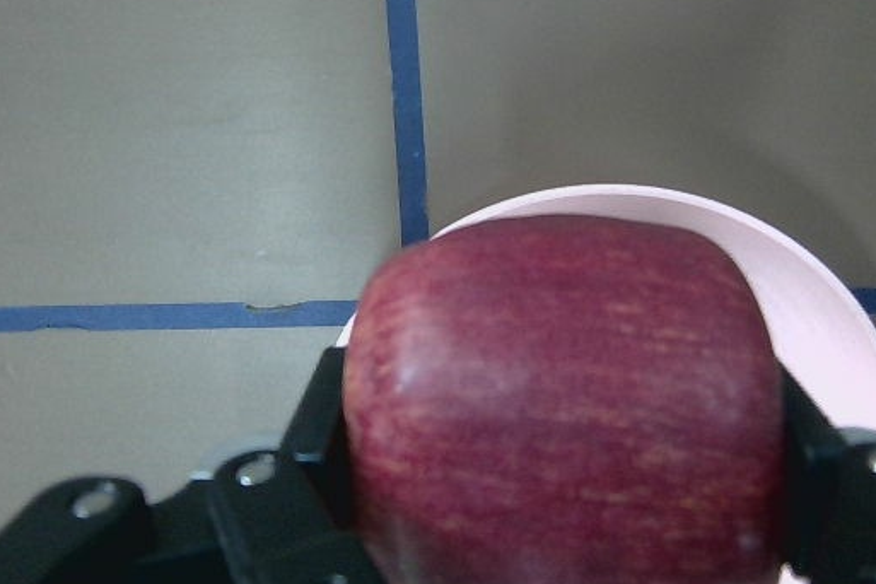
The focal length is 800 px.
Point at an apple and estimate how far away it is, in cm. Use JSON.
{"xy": [562, 379], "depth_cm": 11.4}
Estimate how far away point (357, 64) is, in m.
0.27
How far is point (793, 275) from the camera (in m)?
0.26
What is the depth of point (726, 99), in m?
0.27
